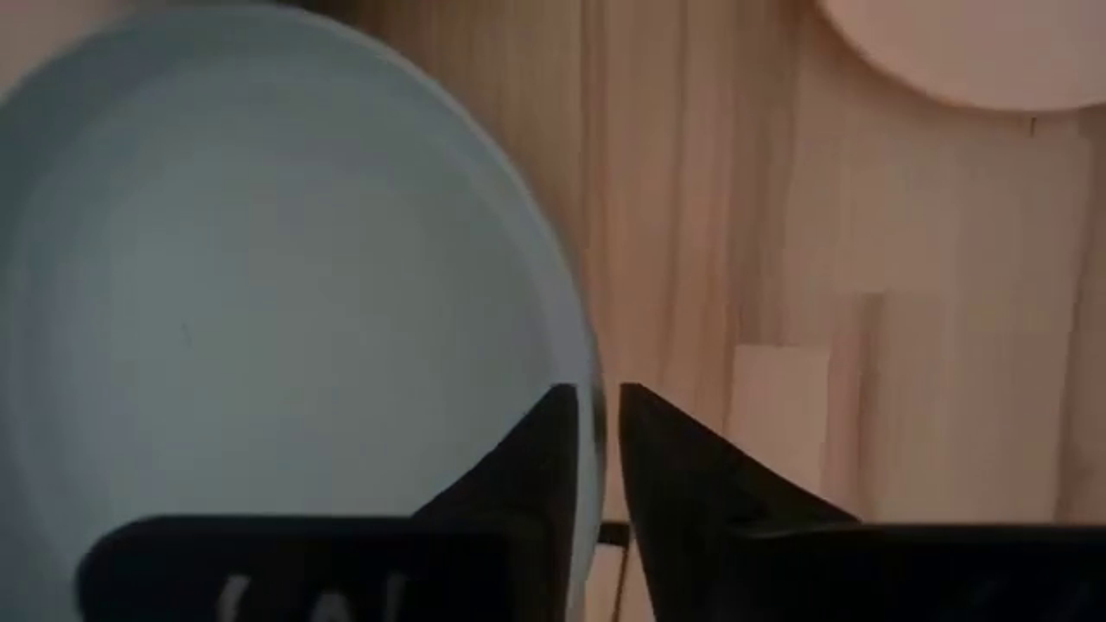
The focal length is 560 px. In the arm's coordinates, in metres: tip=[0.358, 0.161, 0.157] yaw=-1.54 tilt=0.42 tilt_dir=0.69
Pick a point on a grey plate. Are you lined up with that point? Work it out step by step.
Grey plate: at (294, 320)
Spot straight below the gripper: (671, 348)
Offset right in the picture: about -0.083 m
Offset up in the picture: about 0.018 m
Picture right, in the arm's axes = (cos(yaw), sin(yaw)) = (cos(-1.54), sin(-1.54)) = (0.031, -1.000)
Picture up, in the arm's axes = (-sin(yaw), cos(yaw)) = (1.000, 0.031)
Move = offset right * picture right + offset up * picture up = -0.083 * (0.031, -1.000) + 0.018 * (1.000, 0.031) = (0.015, 0.084) m
Target = tip + move = (0.358, 0.161) + (0.015, 0.084) = (0.373, 0.245) m
Distance to move = sqrt(0.015^2 + 0.084^2) = 0.085 m
Lined up (within 0.02 m)? 0.085 >= 0.02, so no
